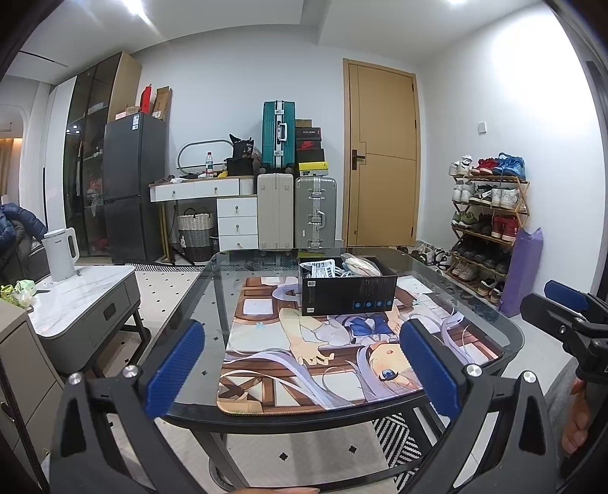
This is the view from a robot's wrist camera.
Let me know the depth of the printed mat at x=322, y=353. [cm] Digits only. 31
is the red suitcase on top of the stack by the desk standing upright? It's upright, but the suitcase on top is teal, not red.
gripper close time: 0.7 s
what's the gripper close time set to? The gripper close time is 0.7 s.
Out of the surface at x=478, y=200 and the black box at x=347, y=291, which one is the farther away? surface at x=478, y=200
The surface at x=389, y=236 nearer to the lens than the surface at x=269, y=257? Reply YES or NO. NO.
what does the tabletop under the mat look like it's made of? It looks like dark-tinted glass.
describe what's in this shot A gripper with blue pads faces a table holding an anime-print mat and an open black box, in a room with suitcases, a closed door, a fridge and a shoe rack.
